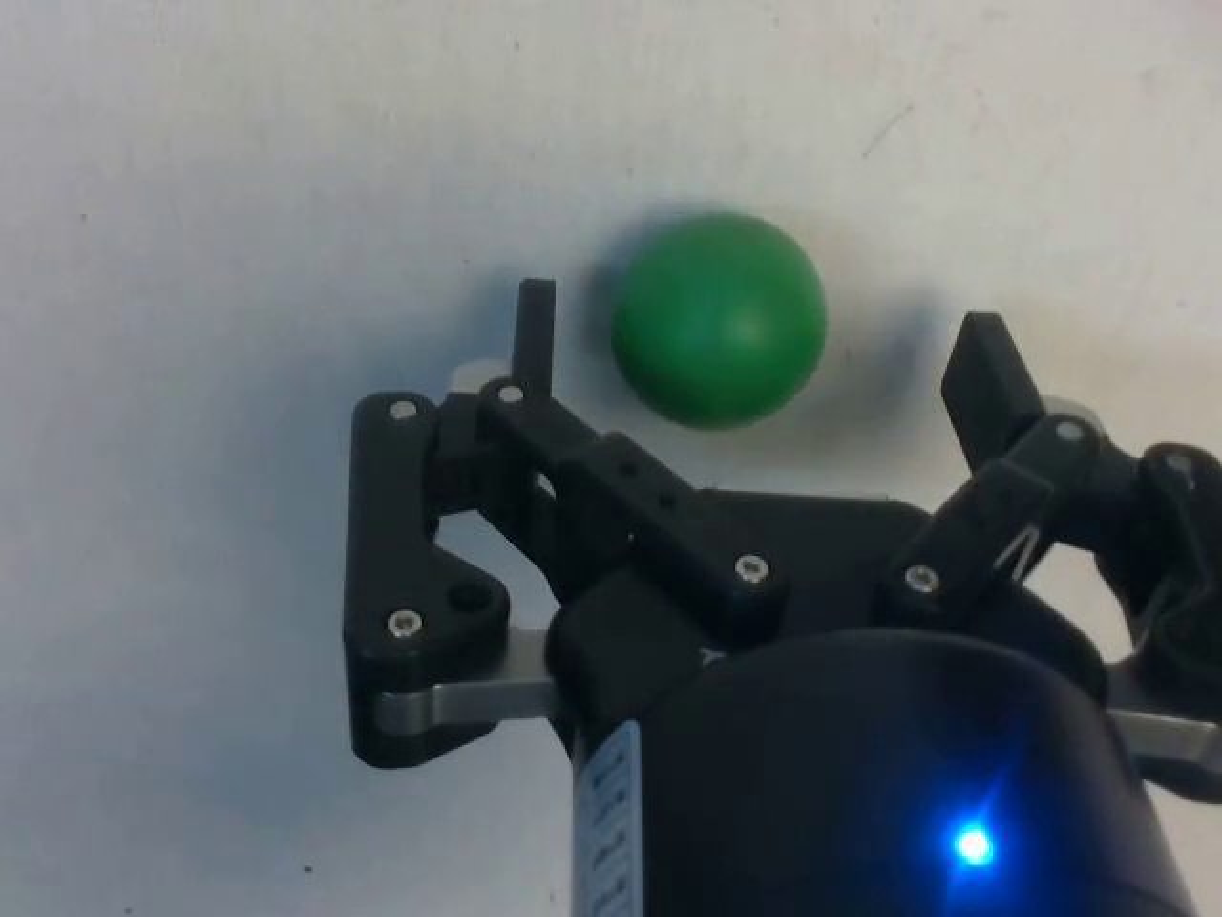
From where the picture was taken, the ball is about 21.3 cm away.
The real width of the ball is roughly 4.2 cm.
